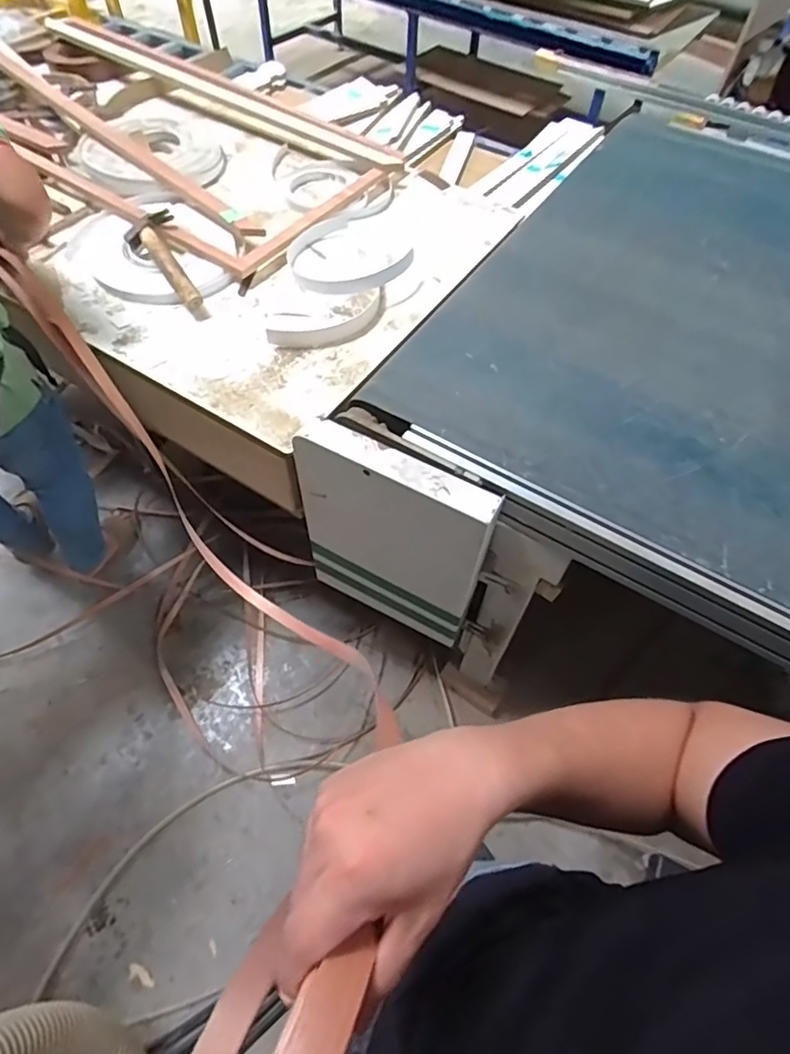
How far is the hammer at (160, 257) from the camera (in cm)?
110.7
